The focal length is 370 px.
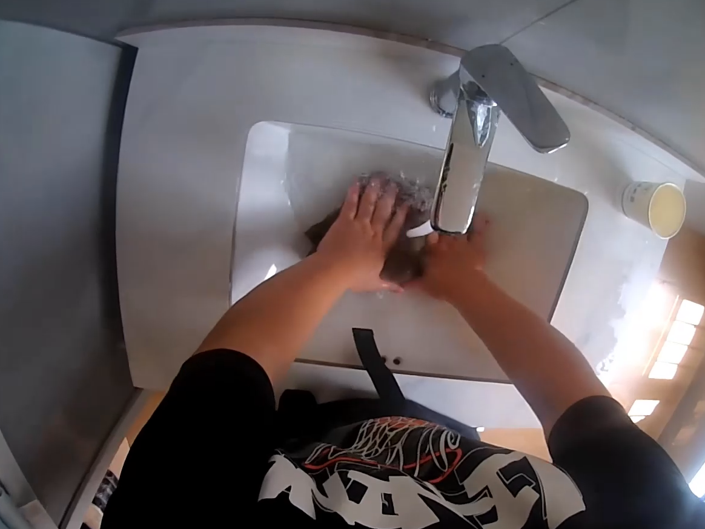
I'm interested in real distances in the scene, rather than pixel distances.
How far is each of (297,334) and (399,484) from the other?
16.9 centimetres

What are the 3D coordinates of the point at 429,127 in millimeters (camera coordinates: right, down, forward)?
(78, -153, 385)

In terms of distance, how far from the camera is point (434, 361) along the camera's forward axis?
511 mm

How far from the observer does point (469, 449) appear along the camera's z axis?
10.36 inches

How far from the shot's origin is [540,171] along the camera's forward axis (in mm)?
412

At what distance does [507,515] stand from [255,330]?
0.802 feet

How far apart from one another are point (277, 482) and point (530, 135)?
0.29 m

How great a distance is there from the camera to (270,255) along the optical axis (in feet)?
1.70

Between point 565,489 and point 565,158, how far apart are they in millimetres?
380

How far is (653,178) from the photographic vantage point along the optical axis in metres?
0.40

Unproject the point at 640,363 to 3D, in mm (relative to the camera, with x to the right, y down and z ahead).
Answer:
(1439, 454, 1419)

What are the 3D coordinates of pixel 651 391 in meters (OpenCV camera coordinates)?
(1.618, 0.644, 1.459)

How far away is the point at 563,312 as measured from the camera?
0.47 meters

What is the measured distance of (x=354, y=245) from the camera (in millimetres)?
510

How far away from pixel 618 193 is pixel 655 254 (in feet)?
0.45

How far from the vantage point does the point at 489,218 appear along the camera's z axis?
527 millimetres

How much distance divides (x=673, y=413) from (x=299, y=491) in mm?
2445

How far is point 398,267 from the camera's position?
532 mm
